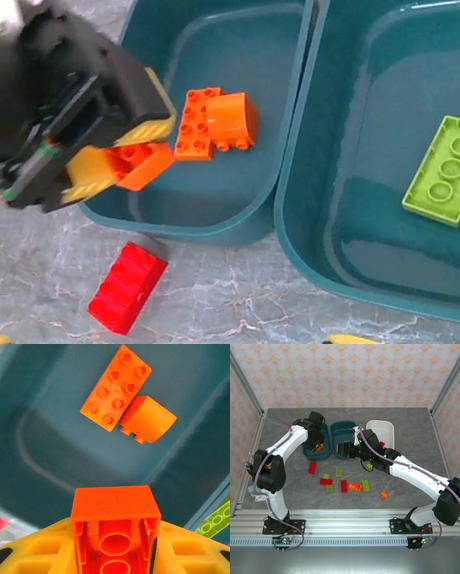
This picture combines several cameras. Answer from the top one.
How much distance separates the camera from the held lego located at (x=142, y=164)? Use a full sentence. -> The z-distance from the camera to the held lego located at (x=142, y=164) is 11 inches.
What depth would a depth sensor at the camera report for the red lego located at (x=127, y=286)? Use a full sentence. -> The red lego located at (x=127, y=286) lies at roughly 14 inches from the camera.
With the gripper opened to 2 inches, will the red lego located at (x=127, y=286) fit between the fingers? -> yes
